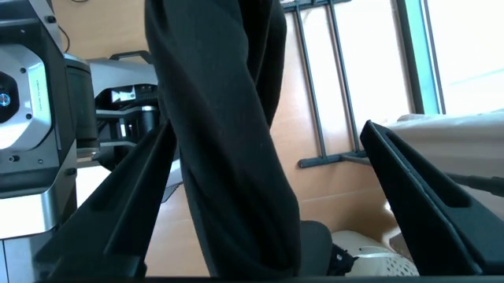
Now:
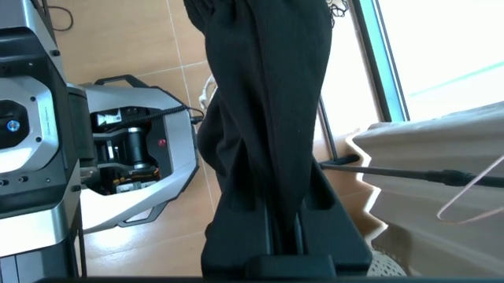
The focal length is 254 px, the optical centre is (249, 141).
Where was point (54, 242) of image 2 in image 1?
[43, 229]
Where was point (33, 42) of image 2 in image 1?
[24, 5]
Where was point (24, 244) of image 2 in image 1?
[13, 229]
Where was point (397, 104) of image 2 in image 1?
[432, 94]
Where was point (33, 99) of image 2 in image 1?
[23, 71]
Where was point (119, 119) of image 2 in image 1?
[133, 96]
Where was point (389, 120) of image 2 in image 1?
[421, 112]
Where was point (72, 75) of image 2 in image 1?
[87, 48]
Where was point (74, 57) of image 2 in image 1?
[92, 31]
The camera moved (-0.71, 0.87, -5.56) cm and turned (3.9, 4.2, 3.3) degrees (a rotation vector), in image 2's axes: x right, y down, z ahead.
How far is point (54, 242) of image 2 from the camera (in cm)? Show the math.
In image 1: (43, 229)
Lens distortion: small
Without the rotation = (43, 229) rotated by (-3.9, -4.2, -3.3) degrees = (10, 269)
Parallax in x = 10 − 54 = -44 px
Pixels from centre = 10 − 249 = -239 px
Depth = (focal length × move right − pixels from centre × move ahead) / parallax = (254 × (-0.71) − (-239) × (-5.56)) / (-44) = (-180.34 − 1328.84) / (-44) = -1509.18 / (-44) = 34.3 cm
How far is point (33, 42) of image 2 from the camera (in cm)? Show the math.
In image 1: (24, 5)
Lens distortion: small
Without the rotation = (24, 5) rotated by (-3.9, -4.2, -3.3) degrees = (-11, 32)
Parallax in x = -11 − 33 = -44 px
Pixels from centre = -11 − 249 = -260 px
Depth = (focal length × move right − pixels from centre × move ahead) / parallax = (254 × (-0.71) − (-260) × (-5.56)) / (-44) = (-180.34 − 1445.6) / (-44) = -1625.94 / (-44) = 37.0 cm
